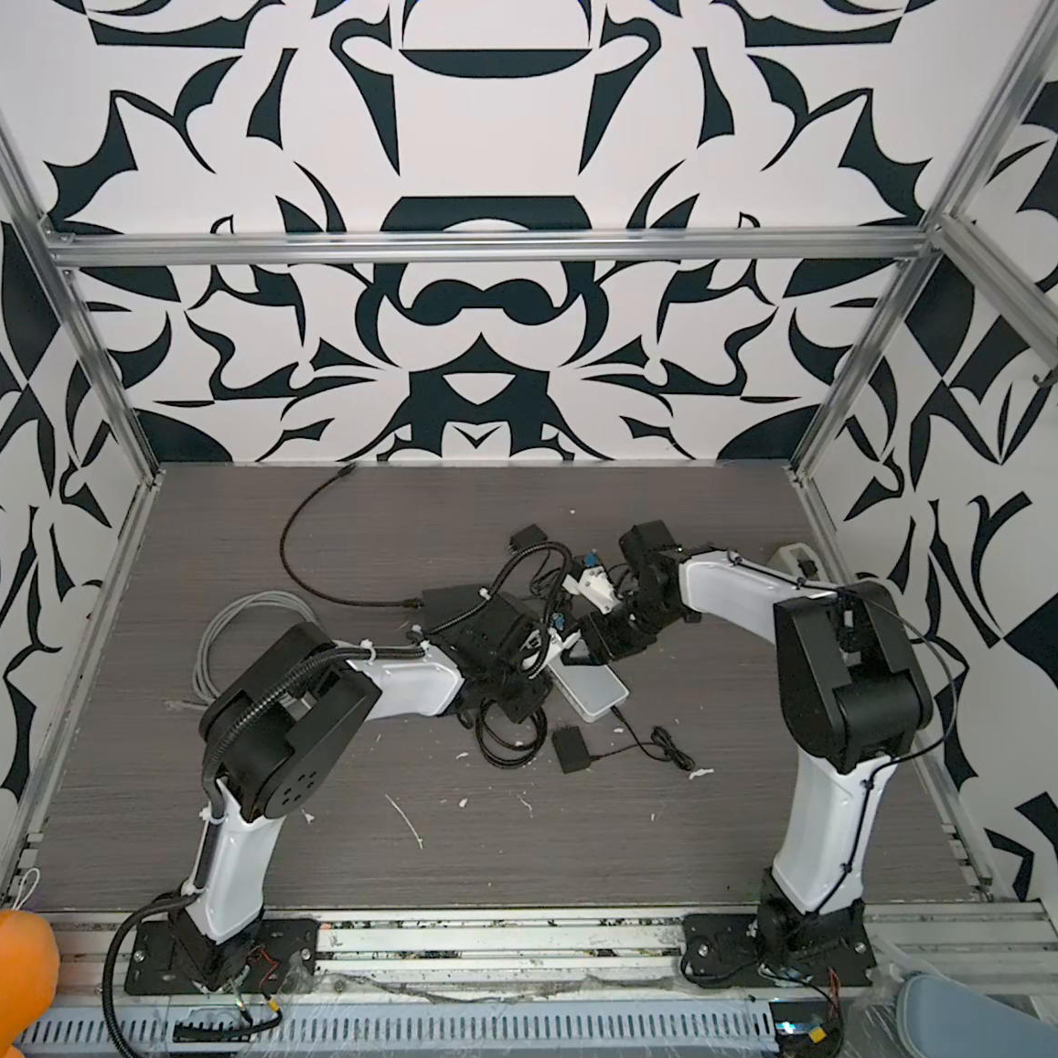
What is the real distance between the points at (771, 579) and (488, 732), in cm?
41.4
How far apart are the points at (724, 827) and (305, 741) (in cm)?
58.6
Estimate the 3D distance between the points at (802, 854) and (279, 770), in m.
0.478
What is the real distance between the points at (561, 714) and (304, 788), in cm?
48.3
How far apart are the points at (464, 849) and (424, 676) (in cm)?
31.0
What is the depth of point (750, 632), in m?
0.656
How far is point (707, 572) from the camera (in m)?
0.722
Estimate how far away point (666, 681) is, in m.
0.992
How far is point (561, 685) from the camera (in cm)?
94.9
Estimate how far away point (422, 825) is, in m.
0.847
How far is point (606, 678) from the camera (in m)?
0.956
